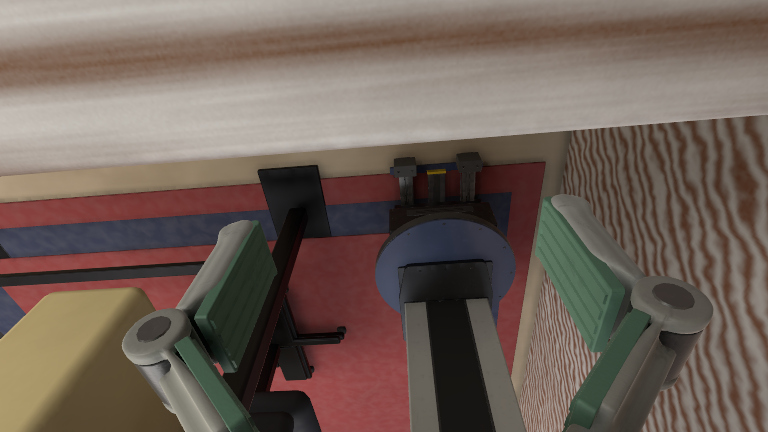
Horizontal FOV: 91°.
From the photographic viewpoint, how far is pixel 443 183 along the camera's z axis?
4.047 ft

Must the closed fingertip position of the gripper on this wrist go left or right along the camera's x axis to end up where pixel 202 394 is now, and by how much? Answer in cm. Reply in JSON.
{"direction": "left", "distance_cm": 4.3}

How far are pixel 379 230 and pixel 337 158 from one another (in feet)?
1.002

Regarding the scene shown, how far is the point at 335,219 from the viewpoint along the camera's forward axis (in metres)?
1.331

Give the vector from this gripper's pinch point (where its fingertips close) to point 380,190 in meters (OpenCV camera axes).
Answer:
(-0.018, -0.092, 1.131)

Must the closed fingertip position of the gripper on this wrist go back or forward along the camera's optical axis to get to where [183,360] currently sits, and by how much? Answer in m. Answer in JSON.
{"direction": "back", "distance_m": 0.043}

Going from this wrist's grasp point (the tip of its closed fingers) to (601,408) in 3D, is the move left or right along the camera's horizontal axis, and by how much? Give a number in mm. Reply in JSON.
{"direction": "right", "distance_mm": 33}

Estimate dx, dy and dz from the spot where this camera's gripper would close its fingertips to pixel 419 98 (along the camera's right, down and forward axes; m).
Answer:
(0.009, -0.057, 0.024)

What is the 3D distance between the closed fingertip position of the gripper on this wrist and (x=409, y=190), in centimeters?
110.4

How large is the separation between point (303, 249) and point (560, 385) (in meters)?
1.066

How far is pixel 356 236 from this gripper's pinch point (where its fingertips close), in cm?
123.0

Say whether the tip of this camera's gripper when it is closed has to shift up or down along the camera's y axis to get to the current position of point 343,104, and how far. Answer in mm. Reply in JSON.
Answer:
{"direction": "up", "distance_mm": 55}

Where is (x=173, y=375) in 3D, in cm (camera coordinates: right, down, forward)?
(-5.0, 3.8, 8.9)

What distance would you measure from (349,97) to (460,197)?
3.716 ft

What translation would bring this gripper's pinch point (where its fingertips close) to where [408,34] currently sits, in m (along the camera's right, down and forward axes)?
(0.003, -0.077, 0.011)

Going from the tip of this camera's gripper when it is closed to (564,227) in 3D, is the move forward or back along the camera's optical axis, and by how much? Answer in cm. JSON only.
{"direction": "back", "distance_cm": 2.4}

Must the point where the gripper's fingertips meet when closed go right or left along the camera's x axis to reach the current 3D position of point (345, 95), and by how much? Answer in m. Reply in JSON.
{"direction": "left", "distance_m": 0.022}

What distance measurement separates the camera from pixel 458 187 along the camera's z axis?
125.8cm

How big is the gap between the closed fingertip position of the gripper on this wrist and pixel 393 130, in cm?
5.5

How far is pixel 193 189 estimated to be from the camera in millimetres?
1274
